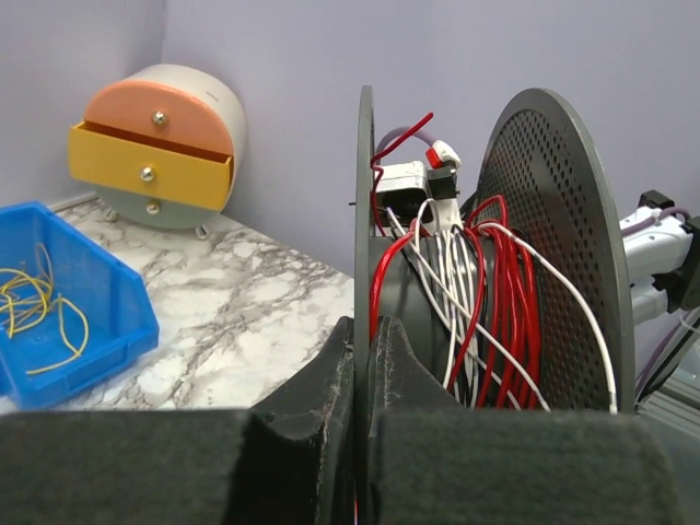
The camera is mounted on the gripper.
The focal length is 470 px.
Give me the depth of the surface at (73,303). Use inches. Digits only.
25.9
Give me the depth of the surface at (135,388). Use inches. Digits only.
22.8
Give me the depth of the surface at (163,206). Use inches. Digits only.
31.7
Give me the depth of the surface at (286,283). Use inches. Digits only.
32.7
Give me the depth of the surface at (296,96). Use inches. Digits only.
33.9
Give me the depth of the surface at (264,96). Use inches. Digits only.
34.9
